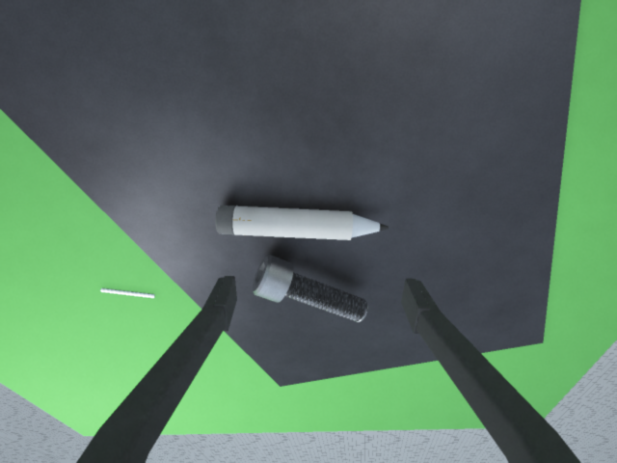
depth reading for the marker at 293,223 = 0.208 m
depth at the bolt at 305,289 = 0.244 m
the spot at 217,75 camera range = 0.168 m
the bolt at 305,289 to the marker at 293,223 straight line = 0.061 m
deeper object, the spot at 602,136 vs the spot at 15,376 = The spot at 15,376
